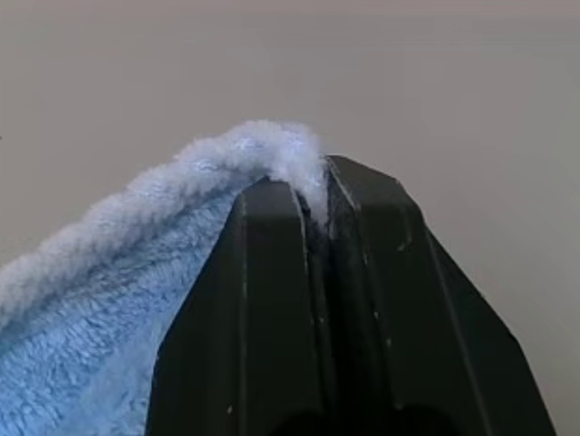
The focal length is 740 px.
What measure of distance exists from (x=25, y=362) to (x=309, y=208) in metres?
0.040

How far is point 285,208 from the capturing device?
0.083 metres

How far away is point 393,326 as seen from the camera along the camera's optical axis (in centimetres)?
6.7

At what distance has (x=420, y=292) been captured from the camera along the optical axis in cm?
7.1

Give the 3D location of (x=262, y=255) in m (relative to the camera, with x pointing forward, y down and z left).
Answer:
(0.074, 0.004, 0.003)

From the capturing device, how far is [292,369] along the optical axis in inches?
2.50

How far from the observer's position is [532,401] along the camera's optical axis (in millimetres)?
66

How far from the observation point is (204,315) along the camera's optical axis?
0.071 m

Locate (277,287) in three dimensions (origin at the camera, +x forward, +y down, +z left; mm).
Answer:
(71, 6, 1)

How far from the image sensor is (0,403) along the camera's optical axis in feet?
0.274

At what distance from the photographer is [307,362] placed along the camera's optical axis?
65 millimetres

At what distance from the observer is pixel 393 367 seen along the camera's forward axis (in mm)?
64

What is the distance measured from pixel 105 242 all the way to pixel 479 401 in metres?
0.056

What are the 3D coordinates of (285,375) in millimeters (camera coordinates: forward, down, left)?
(63, 13, 0)
